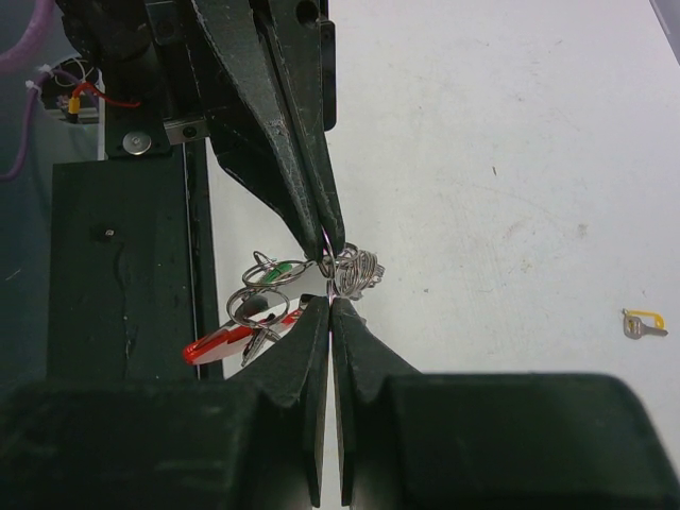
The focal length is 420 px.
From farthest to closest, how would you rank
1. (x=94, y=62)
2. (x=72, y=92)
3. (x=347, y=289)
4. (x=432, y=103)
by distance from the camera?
(x=432, y=103), (x=72, y=92), (x=94, y=62), (x=347, y=289)

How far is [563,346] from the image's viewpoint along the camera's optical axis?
462mm

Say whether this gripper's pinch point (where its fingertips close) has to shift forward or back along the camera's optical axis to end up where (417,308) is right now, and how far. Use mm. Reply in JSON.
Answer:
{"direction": "forward", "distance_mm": 303}

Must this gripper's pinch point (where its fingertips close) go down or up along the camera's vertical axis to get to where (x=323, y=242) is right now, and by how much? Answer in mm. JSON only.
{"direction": "up", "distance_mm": 23}

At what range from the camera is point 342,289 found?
16.1cm

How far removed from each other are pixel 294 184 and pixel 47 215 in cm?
40.5

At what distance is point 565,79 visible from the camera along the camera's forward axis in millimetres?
589

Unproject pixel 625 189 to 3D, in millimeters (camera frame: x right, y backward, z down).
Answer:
(377, -543, -84)

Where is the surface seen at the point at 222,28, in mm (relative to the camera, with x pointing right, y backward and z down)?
(-37, -135, -73)

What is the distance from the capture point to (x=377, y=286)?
17.87 inches

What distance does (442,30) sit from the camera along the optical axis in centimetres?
58.6

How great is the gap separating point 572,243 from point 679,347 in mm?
167

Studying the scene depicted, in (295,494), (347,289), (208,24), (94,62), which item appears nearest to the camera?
(295,494)

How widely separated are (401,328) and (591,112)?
1.377 feet

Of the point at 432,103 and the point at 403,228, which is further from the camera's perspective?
the point at 432,103

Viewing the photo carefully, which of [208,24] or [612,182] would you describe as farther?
[612,182]

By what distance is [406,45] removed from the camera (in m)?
0.57

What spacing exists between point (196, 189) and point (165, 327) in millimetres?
154

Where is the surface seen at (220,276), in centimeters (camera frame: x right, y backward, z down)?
(-12.2, -43.6, 2.4)

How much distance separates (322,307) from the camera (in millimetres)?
132

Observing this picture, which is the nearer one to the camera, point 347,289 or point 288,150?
point 288,150

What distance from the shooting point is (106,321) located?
40.5 centimetres

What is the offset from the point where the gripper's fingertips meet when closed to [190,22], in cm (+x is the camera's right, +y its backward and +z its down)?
(-5.0, 0.0, -10.2)

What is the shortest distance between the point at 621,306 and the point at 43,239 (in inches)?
25.26

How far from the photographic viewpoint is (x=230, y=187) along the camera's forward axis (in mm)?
469

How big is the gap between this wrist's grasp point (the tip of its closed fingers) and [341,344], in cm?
4.9

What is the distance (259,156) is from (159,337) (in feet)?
0.97
